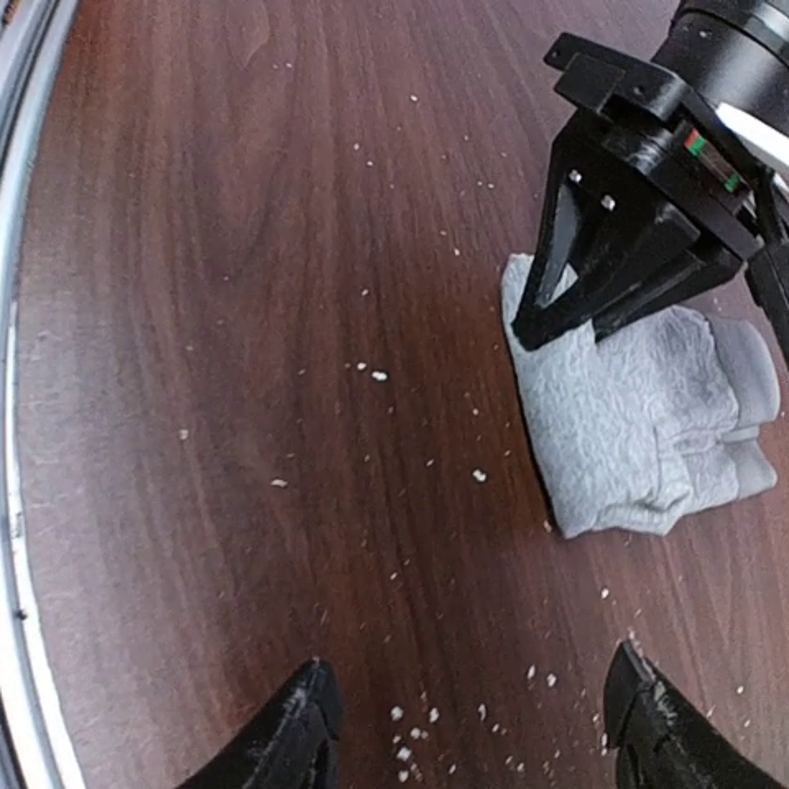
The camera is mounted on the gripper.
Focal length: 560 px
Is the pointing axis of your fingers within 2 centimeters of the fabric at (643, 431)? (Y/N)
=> N
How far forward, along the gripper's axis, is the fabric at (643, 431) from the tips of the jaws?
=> about 10.1 centimeters
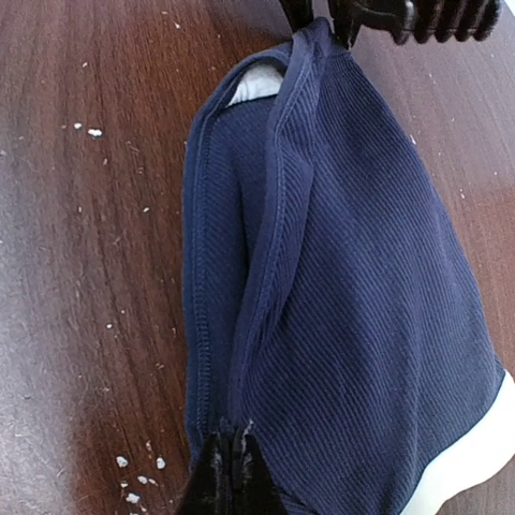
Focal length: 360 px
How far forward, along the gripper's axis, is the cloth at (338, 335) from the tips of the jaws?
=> about 4.1 centimeters
